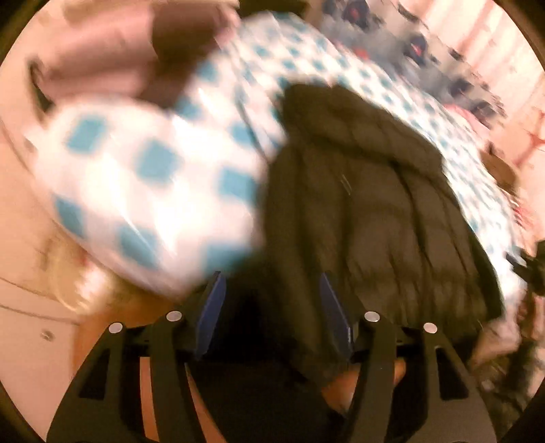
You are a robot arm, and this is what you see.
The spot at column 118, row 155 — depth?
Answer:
185 mm
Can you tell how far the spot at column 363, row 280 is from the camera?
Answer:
241 mm
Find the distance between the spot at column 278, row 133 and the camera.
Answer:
329 mm
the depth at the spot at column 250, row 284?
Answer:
217 mm
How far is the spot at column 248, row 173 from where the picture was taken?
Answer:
264 mm
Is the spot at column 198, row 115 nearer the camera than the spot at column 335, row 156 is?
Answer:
Yes
